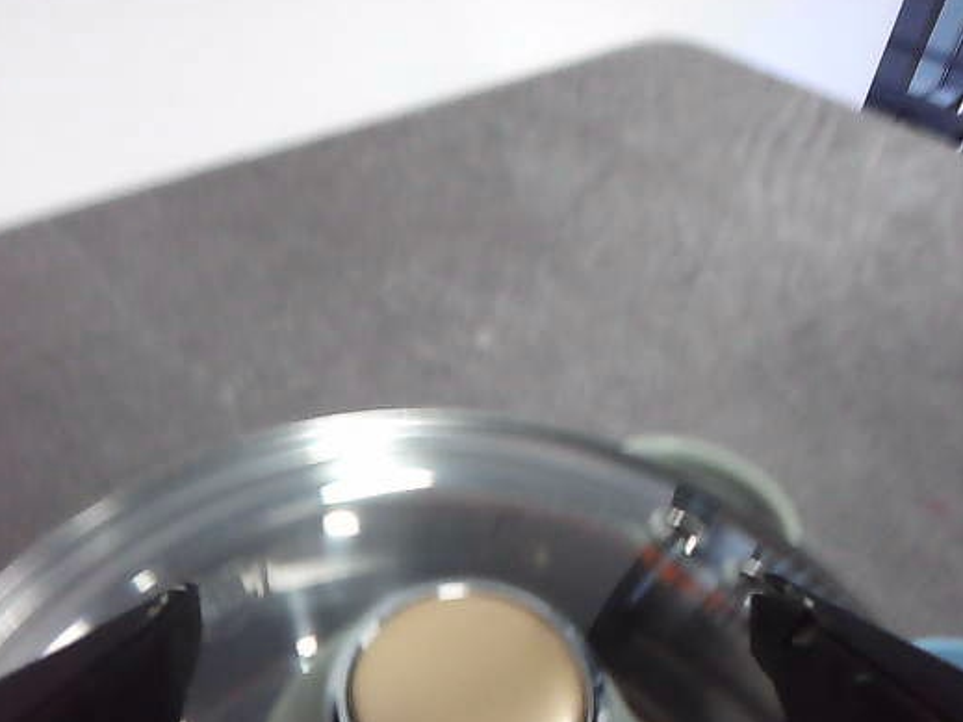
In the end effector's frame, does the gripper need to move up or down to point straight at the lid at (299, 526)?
down
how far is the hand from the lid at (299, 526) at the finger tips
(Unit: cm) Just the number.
12.8
